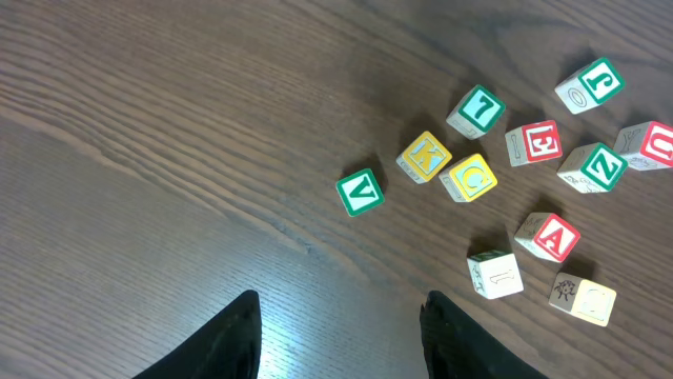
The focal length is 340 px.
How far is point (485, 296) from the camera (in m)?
0.27
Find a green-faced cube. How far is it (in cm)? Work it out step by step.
Location: (592, 168)
Edges: (577, 190), (608, 147)
Size in pixels = √((608 − 577)² + (190 − 147)²) = 53 px
Physical size ≈ 4.1 cm
Depth = focal length × physical size / size in pixels = 340 × 4.1 / 53 = 26.3 cm
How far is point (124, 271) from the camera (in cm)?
29.5
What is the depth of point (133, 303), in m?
0.29
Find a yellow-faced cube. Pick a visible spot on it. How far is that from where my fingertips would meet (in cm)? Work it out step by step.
Where the fingertips would meet: at (335, 311), depth ≈ 9.5 cm
Yellow-faced cube: at (468, 178), depth ≈ 27.1 cm
Forward = object depth − fingertip depth = 27.1 − 9.5 = 17.6 cm
Right of the fingertips ≈ 10.4 cm
Down from the fingertips ≈ -4.3 cm
Total distance = √(forward² + right² + down²) = √(17.6² + 10.4² + (-4.3)²) = 20.9 cm
